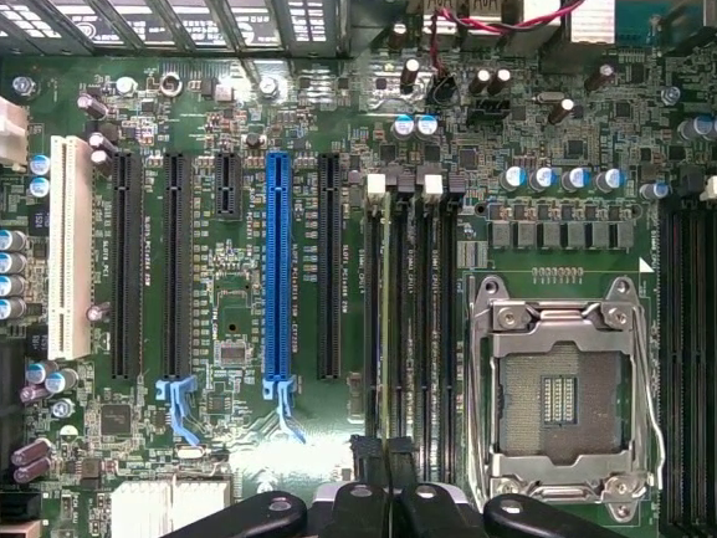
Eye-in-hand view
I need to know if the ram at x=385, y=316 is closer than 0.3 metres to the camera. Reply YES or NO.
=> YES.
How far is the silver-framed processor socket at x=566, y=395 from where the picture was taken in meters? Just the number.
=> 0.202
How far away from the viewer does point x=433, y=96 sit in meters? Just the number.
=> 0.198
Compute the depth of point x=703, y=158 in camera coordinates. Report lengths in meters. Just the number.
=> 0.208
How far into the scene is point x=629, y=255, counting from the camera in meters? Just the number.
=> 0.206
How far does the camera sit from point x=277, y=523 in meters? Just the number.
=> 0.087
